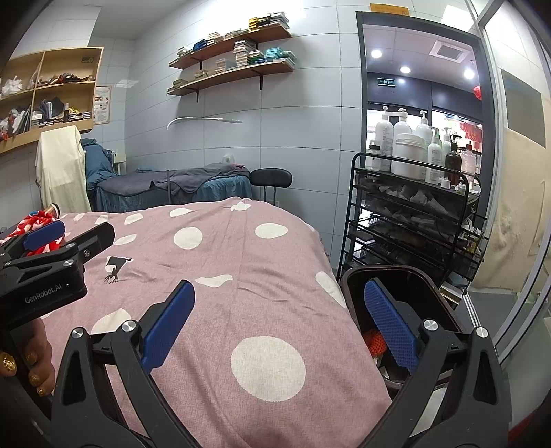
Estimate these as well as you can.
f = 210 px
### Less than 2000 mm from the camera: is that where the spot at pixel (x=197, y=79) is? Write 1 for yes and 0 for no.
1

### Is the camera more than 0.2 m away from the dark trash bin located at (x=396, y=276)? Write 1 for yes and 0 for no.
1

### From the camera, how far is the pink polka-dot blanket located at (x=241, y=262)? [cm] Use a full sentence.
The pink polka-dot blanket located at (x=241, y=262) lies at roughly 37.3 cm from the camera.

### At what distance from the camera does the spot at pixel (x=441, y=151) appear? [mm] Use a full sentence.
Relative to the camera, the spot at pixel (x=441, y=151) sits at a depth of 540 mm.

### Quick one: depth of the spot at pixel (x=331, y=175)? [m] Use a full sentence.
From the lens, the spot at pixel (x=331, y=175) is about 1.378 m away.

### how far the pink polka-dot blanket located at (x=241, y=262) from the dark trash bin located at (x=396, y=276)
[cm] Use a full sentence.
The 3D distance between the pink polka-dot blanket located at (x=241, y=262) and the dark trash bin located at (x=396, y=276) comes to 34.7 cm.

